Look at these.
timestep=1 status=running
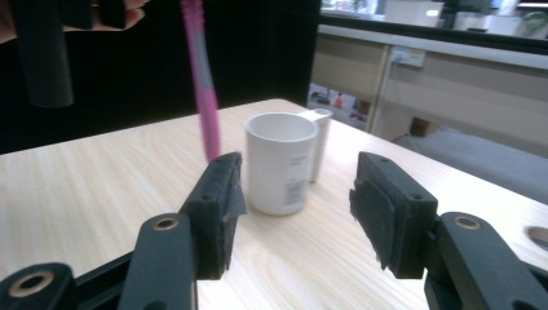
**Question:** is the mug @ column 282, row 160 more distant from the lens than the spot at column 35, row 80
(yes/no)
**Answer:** yes

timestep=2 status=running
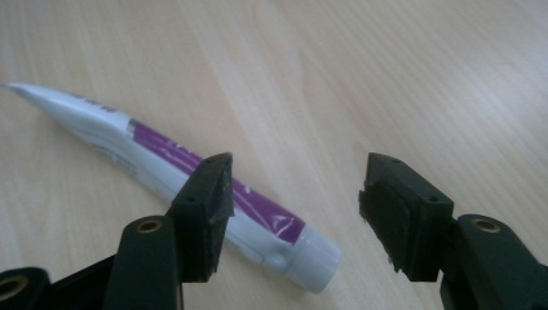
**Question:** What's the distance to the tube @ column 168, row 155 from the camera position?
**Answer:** approximately 0.5 feet

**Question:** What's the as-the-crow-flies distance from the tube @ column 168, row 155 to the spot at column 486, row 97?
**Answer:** approximately 0.8 feet

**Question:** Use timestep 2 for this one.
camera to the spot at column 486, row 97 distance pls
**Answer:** approximately 0.7 feet

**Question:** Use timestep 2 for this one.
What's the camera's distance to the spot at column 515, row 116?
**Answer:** approximately 0.7 feet

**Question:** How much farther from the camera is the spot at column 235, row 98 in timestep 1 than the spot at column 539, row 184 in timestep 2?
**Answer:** 3.7 feet

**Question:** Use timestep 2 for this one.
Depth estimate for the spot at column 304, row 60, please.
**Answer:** approximately 0.7 feet

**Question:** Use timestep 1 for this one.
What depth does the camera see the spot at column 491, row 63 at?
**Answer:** approximately 4.1 feet

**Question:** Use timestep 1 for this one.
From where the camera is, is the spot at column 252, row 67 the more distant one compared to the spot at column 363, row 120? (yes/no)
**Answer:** no

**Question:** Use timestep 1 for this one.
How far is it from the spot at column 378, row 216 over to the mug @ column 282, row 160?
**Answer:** approximately 0.6 feet

